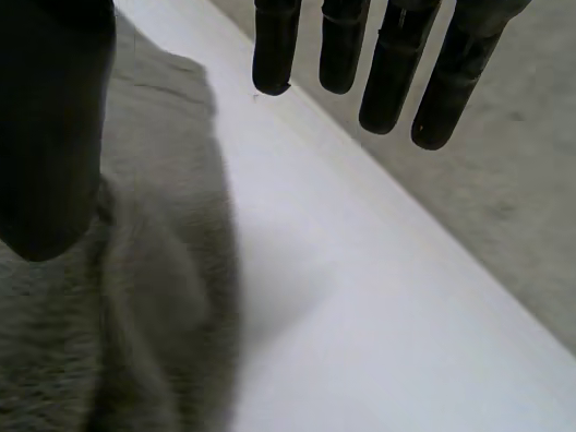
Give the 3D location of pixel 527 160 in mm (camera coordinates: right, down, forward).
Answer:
(303, -70, 553)

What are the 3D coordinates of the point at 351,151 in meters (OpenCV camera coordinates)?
(0.092, -0.094, 0.625)

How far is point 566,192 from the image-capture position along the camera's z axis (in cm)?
53.7

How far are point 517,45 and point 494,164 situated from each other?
0.149m

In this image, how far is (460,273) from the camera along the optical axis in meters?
0.543

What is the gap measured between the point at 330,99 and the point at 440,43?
0.575 ft

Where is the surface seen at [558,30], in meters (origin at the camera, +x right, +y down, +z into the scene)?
(0.321, -0.221, 0.514)

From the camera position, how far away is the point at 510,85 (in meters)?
0.548

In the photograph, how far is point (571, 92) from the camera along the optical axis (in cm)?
51.8

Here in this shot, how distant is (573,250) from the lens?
0.544 meters

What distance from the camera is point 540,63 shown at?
20.80 inches

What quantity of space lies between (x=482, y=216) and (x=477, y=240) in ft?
0.112

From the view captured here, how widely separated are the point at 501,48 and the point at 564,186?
18.9 cm

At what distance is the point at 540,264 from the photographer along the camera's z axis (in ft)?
1.851

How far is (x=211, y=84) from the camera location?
0.526 meters

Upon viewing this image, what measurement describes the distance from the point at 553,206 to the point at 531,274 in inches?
3.63

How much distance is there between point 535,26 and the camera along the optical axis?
1.720ft

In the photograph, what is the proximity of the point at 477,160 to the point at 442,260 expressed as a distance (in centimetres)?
14.8
